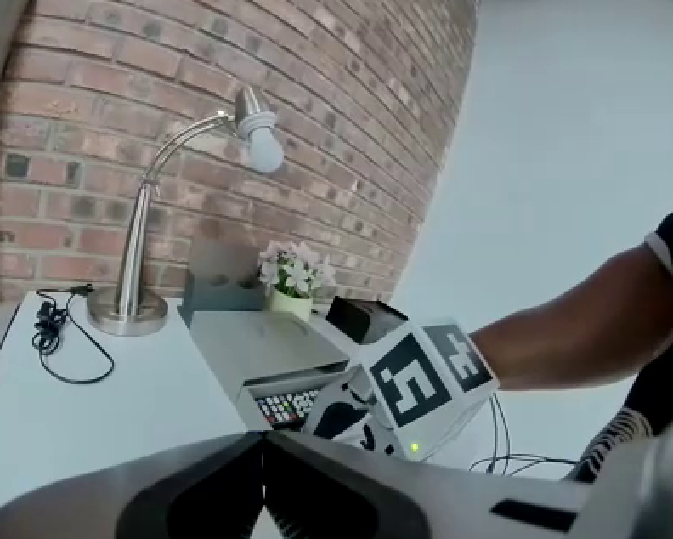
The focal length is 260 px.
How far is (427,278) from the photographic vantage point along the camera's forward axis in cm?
119.1

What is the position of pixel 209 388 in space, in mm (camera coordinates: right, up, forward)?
(-168, -163, 295)

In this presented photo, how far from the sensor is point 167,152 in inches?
13.20

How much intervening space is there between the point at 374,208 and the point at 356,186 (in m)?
0.136

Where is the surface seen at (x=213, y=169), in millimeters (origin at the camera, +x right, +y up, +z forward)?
(-242, 218, 482)

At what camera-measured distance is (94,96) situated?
0.895 ft

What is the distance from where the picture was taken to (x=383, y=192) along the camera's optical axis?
0.929m

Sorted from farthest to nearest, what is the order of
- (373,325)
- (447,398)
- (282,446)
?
1. (373,325)
2. (447,398)
3. (282,446)

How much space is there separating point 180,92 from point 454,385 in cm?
58.3

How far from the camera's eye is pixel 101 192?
332 millimetres

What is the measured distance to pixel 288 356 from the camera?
1.265ft

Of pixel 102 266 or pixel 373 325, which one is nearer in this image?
pixel 102 266

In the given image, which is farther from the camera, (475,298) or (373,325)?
(475,298)

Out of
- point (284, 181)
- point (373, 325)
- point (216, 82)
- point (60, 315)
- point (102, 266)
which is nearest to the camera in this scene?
point (60, 315)

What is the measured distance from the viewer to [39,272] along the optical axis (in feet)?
0.888

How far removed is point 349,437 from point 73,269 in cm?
56.4

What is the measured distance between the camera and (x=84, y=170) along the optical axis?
299 mm

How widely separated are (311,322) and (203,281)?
0.337 metres

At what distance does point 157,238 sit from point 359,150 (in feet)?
2.018

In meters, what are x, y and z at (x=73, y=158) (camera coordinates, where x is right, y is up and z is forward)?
(-0.420, 0.216, 0.280)

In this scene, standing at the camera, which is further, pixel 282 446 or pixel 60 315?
pixel 60 315

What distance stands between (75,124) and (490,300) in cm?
133.0

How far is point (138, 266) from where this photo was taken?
0.343m
